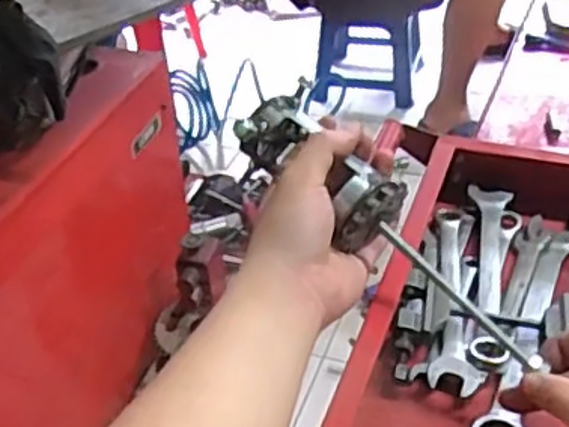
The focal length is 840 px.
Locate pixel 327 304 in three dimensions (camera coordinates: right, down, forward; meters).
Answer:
(0.025, 0.054, 0.501)

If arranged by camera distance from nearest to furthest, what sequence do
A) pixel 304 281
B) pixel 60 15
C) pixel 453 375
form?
pixel 304 281 < pixel 453 375 < pixel 60 15

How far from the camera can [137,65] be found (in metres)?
1.346

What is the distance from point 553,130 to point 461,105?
0.294 m

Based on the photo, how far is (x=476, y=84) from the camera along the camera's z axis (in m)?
2.061

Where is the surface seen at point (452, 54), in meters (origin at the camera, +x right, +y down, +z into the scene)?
(0.393, -0.375, 1.991)

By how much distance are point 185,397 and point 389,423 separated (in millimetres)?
184

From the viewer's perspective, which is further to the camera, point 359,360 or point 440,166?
point 440,166

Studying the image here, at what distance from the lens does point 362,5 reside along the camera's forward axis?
7.179ft

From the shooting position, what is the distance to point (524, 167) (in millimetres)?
706

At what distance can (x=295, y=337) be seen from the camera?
47.3 centimetres

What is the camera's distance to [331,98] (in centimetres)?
228.7

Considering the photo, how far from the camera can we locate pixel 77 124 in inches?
43.84

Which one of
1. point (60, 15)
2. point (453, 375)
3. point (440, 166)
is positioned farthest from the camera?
point (60, 15)

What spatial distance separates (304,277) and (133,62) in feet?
3.114

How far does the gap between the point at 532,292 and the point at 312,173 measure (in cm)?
21.2

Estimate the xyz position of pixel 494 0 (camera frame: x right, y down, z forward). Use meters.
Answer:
(0.473, -0.482, 1.917)

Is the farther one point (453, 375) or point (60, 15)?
point (60, 15)

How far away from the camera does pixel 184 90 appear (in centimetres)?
218.9

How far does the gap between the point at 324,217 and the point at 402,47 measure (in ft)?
6.014

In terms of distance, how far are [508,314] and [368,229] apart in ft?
0.463

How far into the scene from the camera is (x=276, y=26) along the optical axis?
2895mm

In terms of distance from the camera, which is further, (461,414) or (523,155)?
(523,155)
